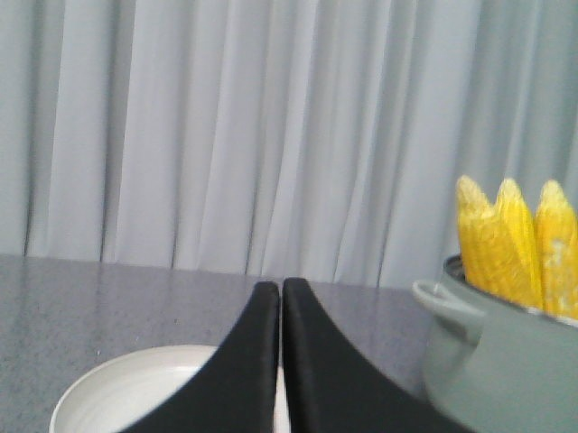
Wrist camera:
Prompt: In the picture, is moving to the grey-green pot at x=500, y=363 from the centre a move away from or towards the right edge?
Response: towards

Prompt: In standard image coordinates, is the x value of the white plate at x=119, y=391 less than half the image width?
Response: yes

